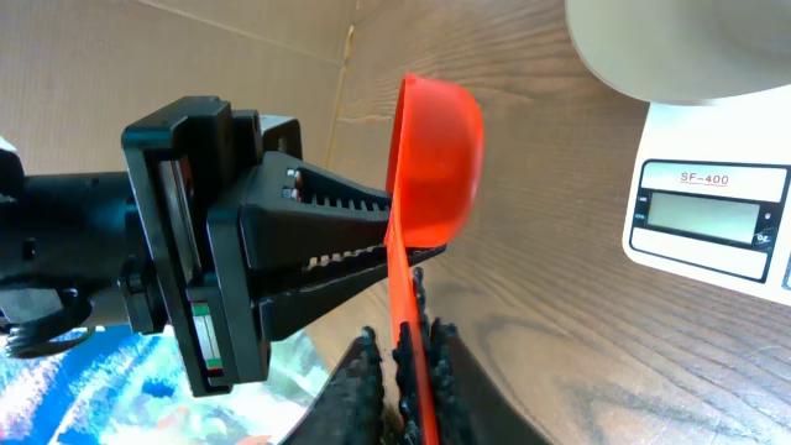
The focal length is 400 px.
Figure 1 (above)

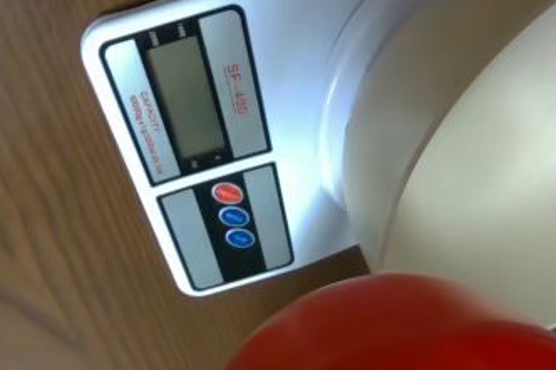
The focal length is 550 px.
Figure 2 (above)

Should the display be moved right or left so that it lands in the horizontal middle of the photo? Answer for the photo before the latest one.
left
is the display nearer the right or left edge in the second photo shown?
left
